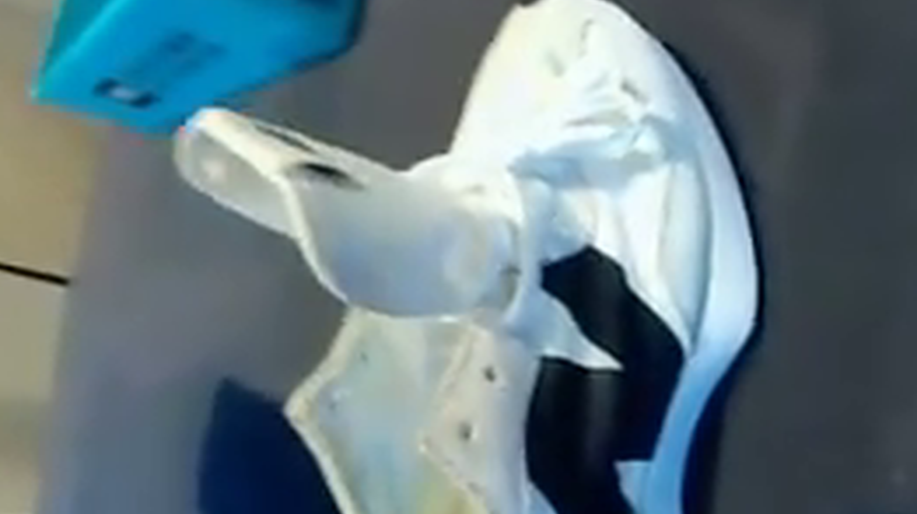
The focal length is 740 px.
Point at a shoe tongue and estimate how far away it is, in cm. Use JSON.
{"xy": [400, 246], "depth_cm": 17.3}
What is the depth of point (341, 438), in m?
0.223
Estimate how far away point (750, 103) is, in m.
0.243
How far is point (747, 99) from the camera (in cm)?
24.4
